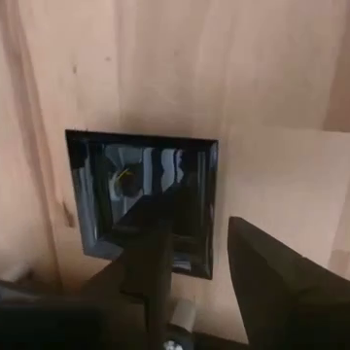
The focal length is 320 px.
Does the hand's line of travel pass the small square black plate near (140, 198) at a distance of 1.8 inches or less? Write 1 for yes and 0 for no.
1

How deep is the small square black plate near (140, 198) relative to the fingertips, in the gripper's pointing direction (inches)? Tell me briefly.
Roughly 0.7 inches ahead of the tips.

